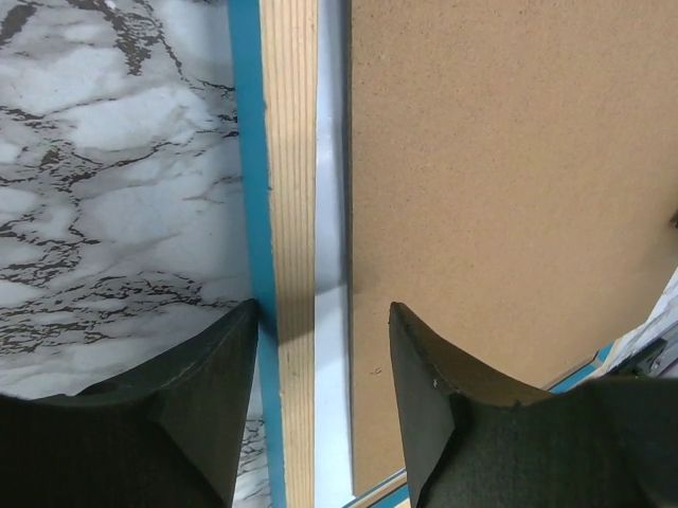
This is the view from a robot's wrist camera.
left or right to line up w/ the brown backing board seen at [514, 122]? right
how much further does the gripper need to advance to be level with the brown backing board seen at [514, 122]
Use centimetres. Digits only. 7.0
